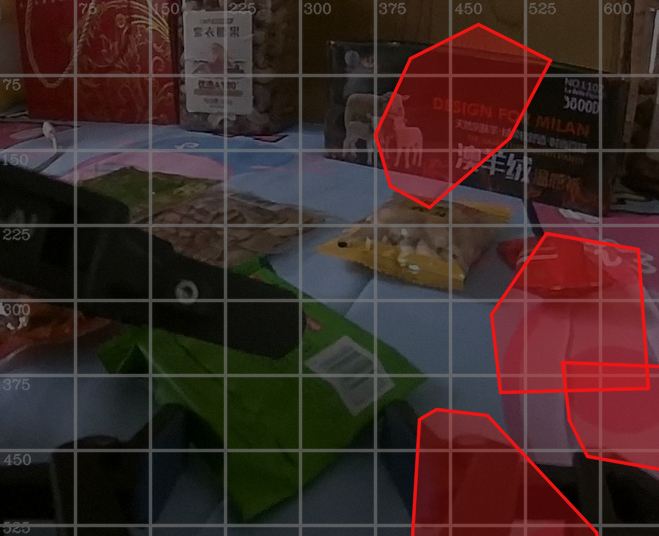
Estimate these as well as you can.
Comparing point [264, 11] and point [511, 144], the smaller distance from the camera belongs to point [511, 144].
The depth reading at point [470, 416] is 167 millimeters.
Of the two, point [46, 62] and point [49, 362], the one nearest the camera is point [49, 362].
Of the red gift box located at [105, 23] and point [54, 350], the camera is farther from the red gift box located at [105, 23].
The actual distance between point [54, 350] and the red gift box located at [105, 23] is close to 398 millimeters.
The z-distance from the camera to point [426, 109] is 354 millimeters.
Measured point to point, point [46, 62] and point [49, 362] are 449 millimeters apart.
